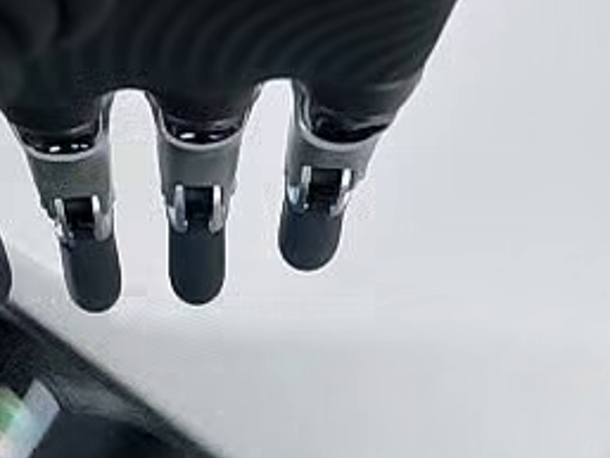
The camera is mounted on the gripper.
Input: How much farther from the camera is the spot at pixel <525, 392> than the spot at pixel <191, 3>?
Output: About 63.6 centimetres.
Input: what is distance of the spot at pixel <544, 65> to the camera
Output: 66.7 centimetres, roughly.
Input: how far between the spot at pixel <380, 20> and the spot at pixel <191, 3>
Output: The distance is about 2.2 centimetres.
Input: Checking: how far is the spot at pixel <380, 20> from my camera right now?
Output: Around 8.8 centimetres.
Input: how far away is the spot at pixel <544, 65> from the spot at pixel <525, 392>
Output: Best guess: 28.0 centimetres.
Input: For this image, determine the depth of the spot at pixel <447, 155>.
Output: I'd say 68.7 centimetres.
